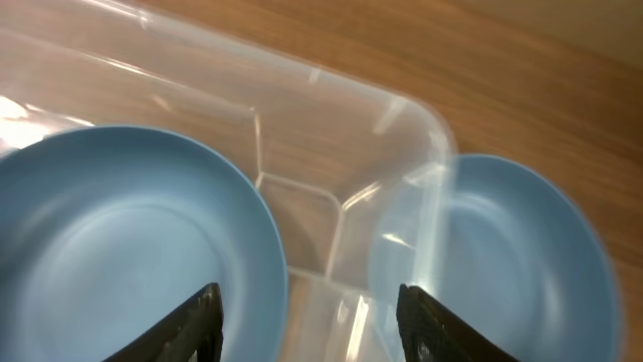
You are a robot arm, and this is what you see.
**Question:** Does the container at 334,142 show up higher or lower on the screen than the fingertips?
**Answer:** In the image, the container at 334,142 appears higher than the fingertips.

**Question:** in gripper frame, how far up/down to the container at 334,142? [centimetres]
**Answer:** The gripper should go 2.0 centimetres down.

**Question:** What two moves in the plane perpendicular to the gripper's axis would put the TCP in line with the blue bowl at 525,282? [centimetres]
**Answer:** The gripper should go 18.3 centimetres to the right and 13.0 centimetres down.

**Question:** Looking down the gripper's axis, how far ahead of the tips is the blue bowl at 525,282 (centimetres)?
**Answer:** Approx. 15.3 centimetres.

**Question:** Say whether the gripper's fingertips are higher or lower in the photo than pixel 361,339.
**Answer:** In the photo, the gripper's fingertips appear higher than pixel 361,339.

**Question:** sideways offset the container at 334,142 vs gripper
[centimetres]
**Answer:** 1.2 centimetres to the right, roughly.

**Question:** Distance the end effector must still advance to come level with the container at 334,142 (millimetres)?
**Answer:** Still 209 millimetres.

